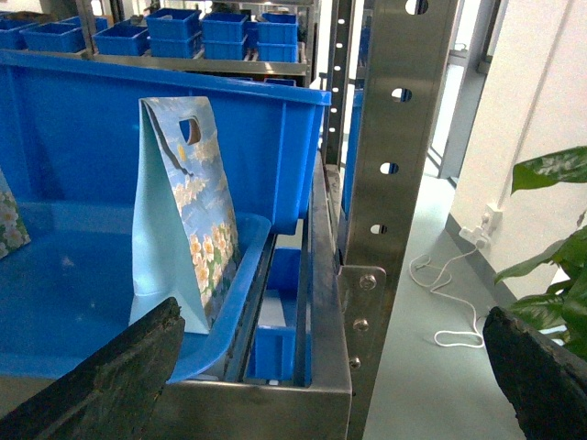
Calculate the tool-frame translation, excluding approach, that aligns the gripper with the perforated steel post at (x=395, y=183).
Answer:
right by 54 mm; down by 32 mm
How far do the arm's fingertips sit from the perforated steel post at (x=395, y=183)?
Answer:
176 mm
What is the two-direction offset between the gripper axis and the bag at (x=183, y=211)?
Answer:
left by 84 mm; down by 34 mm
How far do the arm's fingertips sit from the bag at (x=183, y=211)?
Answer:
155 mm
